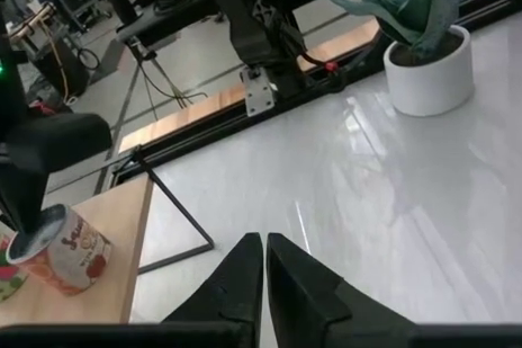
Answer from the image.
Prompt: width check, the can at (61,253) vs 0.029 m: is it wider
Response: yes

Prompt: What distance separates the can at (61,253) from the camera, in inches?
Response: 11.7 in from the camera.

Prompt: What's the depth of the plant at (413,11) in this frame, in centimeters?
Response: About 38.1 cm from the camera.

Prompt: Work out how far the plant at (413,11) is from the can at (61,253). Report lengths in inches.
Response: Around 16.4 in, point to point.

